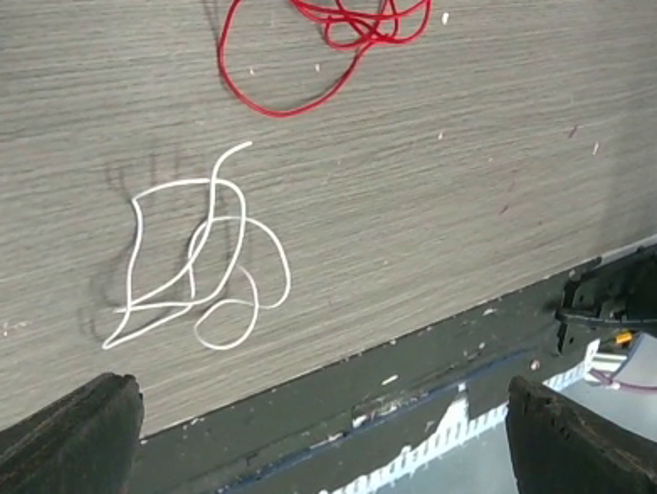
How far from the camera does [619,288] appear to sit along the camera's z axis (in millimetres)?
549

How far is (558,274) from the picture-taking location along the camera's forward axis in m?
0.506

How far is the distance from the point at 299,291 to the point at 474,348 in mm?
178

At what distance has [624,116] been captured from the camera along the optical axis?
1.560 ft

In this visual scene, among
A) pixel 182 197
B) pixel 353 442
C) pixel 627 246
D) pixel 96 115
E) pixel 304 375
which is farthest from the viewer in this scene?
pixel 627 246

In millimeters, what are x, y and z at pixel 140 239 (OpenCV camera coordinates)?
(-82, -3, 291)

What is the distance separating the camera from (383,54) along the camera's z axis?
33.2 centimetres

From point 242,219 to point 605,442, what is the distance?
24.0 cm

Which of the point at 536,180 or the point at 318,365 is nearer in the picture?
the point at 318,365

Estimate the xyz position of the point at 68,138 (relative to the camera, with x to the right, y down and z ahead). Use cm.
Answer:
(-10.0, -4.1, 25.8)

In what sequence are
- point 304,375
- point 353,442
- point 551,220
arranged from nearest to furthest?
point 304,375, point 353,442, point 551,220

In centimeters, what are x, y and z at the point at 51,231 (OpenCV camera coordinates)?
(-11.1, -0.6, 26.6)

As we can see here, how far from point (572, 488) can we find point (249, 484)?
1.022ft

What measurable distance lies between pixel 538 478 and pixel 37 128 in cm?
21.5

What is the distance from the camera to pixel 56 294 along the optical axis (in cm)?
27.7

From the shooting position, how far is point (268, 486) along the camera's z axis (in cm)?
39.6

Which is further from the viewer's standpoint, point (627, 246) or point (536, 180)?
point (627, 246)

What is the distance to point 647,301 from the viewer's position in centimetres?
54.2

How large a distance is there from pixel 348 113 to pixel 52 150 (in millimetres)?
141

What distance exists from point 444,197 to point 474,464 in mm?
261

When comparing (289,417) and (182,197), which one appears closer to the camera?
(182,197)

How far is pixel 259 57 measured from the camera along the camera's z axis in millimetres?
293

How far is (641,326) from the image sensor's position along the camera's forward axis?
540 millimetres
